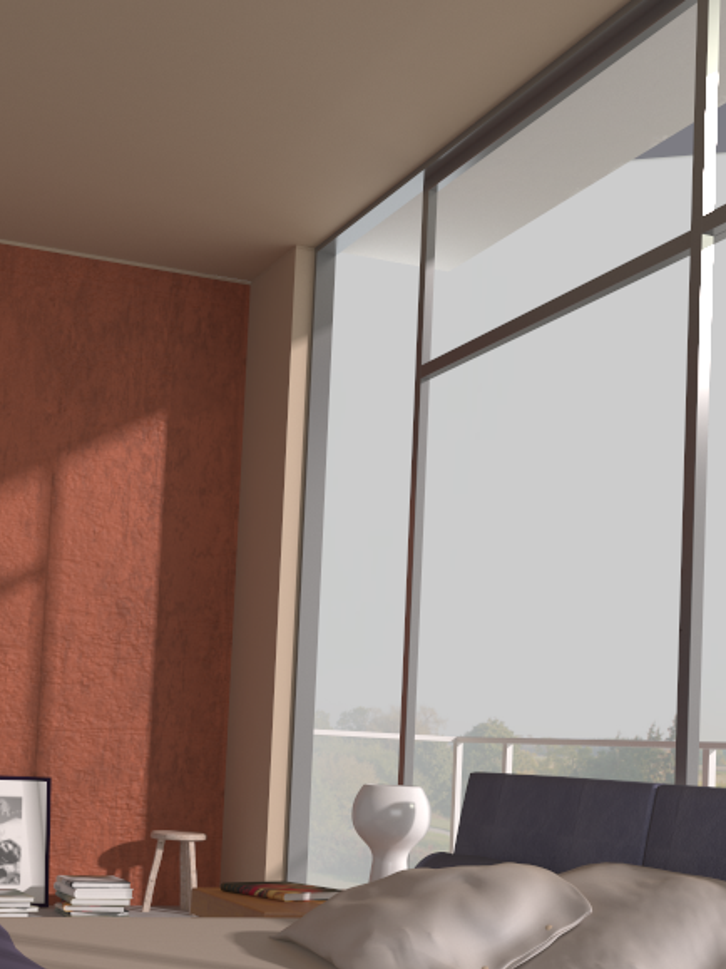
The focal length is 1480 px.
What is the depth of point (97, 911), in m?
6.110
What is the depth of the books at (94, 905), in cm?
610.3
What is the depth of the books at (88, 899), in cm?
612.4
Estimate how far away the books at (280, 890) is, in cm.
435.9
